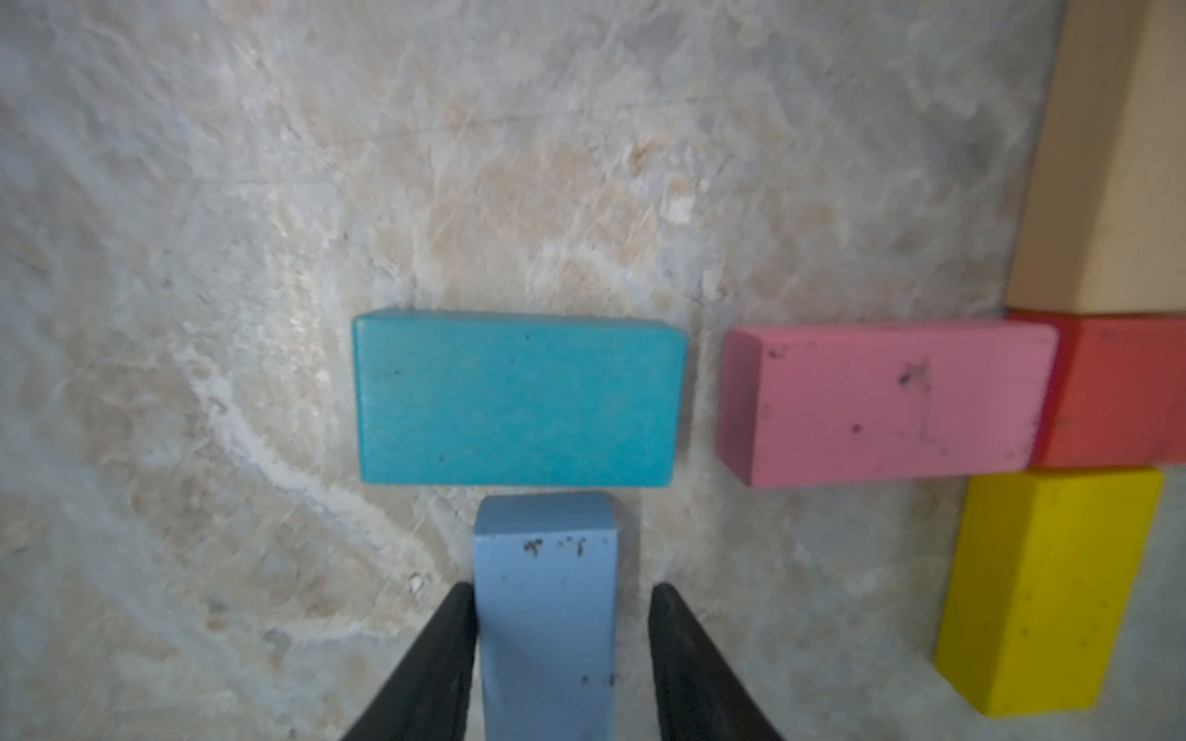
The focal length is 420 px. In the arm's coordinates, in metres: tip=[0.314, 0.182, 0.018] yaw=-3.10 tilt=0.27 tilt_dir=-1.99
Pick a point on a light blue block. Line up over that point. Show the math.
Light blue block: at (545, 611)
Going straight down, the gripper lands at: (569, 607)
Error right in the image: about -0.006 m
Error up in the image: about 0.007 m
Image right, in the arm's axes = (cos(yaw), sin(yaw)) = (cos(-3.10), sin(-3.10)) = (-0.999, -0.042)
Image up, in the arm's axes = (-sin(yaw), cos(yaw)) = (0.042, -0.999)
Move = error right * image right + error up * image up = -0.006 * (-0.999, -0.042) + 0.007 * (0.042, -0.999) = (0.006, -0.007) m
Target = tip + move = (0.314, 0.182) + (0.006, -0.007) = (0.320, 0.175) m
Distance to move = sqrt(0.006^2 + (-0.007)^2) = 0.009 m
Lined up to begin with (within 0.02 m)? 0.009 < 0.02, so yes
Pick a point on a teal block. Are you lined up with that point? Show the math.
Teal block: at (517, 398)
Going straight down, the gripper lands at: (569, 607)
Error right in the image: about -0.011 m
Error up in the image: about 0.049 m
Image right, in the arm's axes = (cos(yaw), sin(yaw)) = (cos(-3.10), sin(-3.10)) = (-0.999, -0.042)
Image up, in the arm's axes = (-sin(yaw), cos(yaw)) = (0.042, -0.999)
Move = error right * image right + error up * image up = -0.011 * (-0.999, -0.042) + 0.049 * (0.042, -0.999) = (0.013, -0.048) m
Target = tip + move = (0.314, 0.182) + (0.013, -0.048) = (0.327, 0.134) m
Distance to move = sqrt(0.013^2 + (-0.048)^2) = 0.050 m
Lined up (within 0.02 m)? 0.050 >= 0.02, so no
